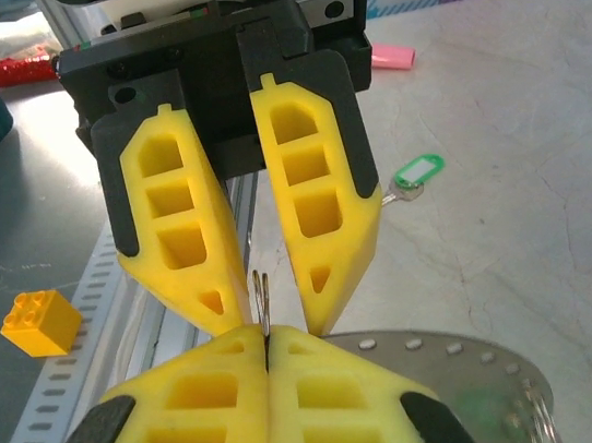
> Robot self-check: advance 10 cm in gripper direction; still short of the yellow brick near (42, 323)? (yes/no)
yes
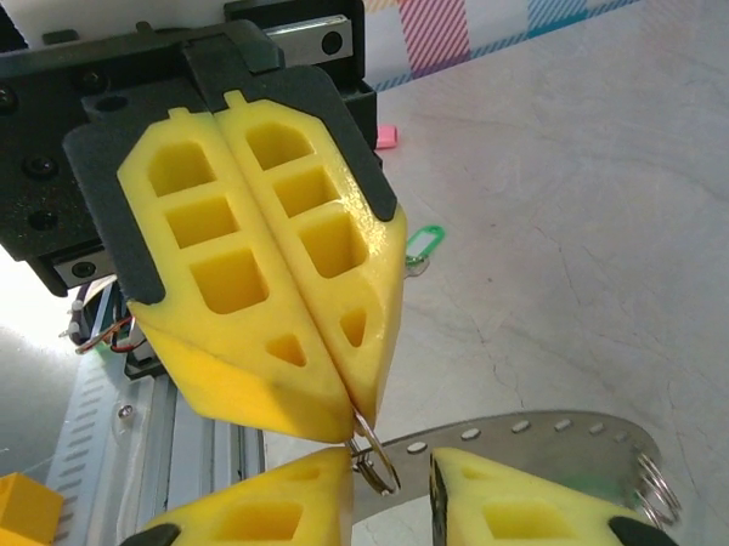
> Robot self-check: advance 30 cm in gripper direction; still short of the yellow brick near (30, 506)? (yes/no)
no
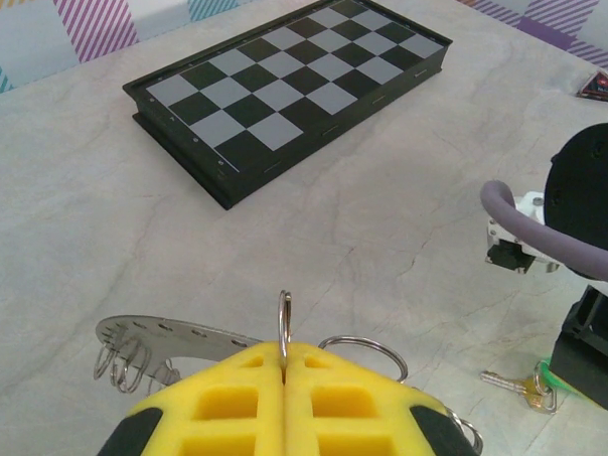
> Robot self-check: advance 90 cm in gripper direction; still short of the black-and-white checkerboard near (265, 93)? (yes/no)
no
